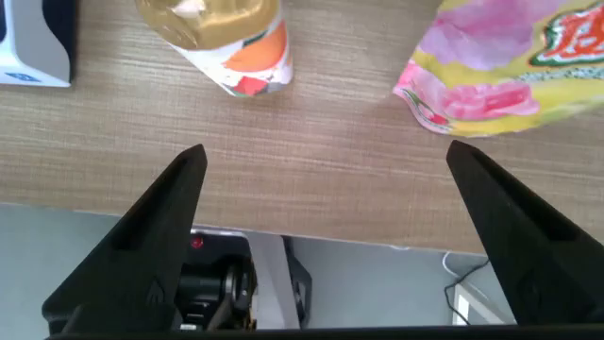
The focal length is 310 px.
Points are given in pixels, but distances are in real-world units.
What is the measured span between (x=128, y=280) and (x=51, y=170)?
11.03 inches

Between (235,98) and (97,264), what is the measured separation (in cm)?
21.6

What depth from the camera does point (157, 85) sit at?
0.268 meters

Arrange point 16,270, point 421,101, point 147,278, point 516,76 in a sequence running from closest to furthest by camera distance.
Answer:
point 147,278 → point 516,76 → point 421,101 → point 16,270

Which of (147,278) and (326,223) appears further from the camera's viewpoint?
(326,223)

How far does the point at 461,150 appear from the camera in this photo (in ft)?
0.379

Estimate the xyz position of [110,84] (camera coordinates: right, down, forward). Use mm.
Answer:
(-170, -75, 269)

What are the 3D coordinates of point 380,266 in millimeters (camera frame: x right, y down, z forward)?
(256, 318, 1003)

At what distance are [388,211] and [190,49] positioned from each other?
0.661ft

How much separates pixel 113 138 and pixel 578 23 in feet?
1.042

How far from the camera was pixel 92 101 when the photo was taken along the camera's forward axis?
0.885 ft

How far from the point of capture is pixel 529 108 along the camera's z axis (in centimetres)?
19.5

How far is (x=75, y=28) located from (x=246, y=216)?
22.5cm

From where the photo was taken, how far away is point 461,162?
114 mm

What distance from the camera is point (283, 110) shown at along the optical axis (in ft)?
0.876

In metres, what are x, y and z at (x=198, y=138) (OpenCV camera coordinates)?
(-0.091, -0.027, 0.268)

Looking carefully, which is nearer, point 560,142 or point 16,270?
point 560,142

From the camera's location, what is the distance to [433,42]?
0.535ft

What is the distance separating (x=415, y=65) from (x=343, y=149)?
95 mm

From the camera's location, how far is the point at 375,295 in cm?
100.0

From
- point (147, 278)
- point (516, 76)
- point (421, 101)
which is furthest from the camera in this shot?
point (421, 101)

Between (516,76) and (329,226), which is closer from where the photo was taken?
(516,76)

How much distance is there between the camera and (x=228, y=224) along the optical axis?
0.271 meters
